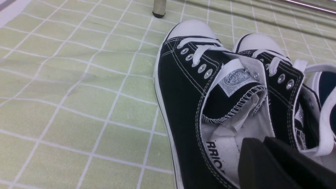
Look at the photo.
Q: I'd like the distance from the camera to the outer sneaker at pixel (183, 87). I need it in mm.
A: 246 mm
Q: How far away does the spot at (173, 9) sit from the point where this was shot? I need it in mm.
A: 486 mm
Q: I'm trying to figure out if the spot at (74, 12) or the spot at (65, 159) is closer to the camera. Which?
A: The spot at (65, 159)
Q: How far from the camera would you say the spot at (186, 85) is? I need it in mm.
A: 243 mm
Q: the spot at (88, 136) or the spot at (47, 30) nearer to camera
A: The spot at (88, 136)
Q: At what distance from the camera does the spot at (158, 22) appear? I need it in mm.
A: 436 mm
